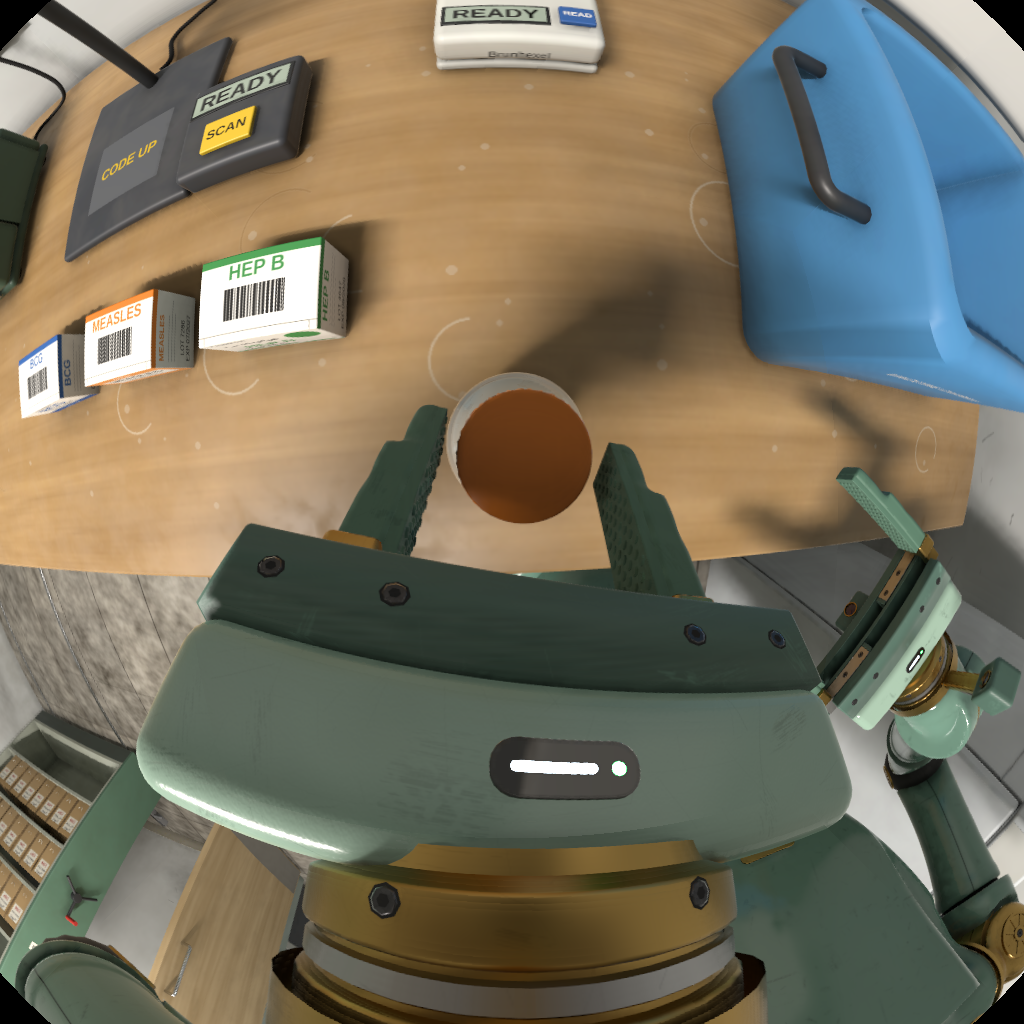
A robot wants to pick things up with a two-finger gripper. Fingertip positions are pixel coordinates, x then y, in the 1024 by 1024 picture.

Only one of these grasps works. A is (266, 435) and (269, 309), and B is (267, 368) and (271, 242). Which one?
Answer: B

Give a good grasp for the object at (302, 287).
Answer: [[284, 362], [295, 239]]

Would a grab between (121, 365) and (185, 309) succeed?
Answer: No

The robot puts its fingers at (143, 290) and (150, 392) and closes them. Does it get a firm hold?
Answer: Yes

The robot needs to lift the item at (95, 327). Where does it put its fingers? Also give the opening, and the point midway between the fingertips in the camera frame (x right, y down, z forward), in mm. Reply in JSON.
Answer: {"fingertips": [[138, 289], [145, 395]], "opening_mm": 87, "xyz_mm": [-280, -128, 205]}

